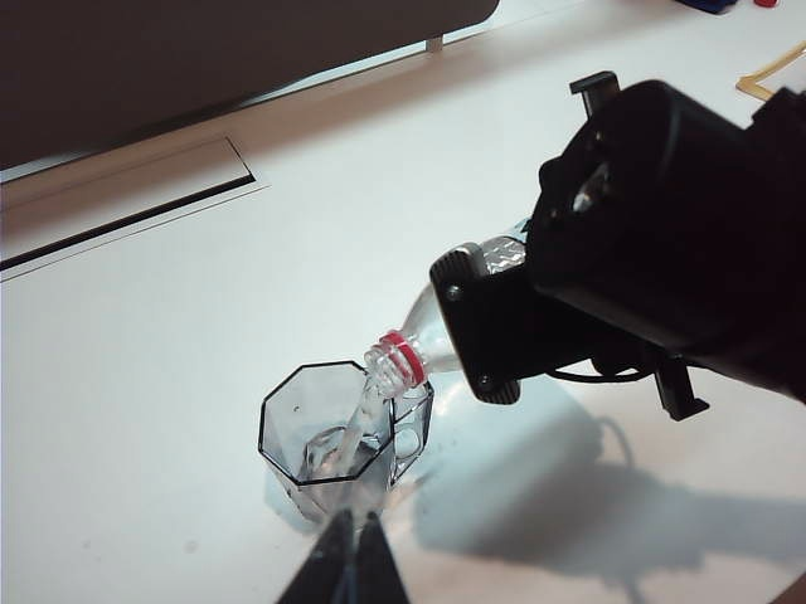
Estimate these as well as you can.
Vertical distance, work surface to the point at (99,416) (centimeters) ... 0.0
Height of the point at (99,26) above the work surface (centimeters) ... 14.2
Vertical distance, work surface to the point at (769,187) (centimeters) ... 29.0
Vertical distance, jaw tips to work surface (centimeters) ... 30.3
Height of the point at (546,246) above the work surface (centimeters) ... 25.8
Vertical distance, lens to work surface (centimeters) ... 40.0
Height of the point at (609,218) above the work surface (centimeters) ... 28.2
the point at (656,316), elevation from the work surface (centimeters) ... 25.5
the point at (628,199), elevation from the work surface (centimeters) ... 28.9
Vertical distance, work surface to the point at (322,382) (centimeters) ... 8.8
